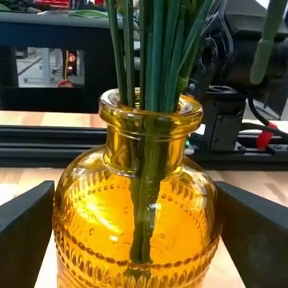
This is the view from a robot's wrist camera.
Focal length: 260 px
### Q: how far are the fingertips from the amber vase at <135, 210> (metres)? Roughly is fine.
0.03 m.

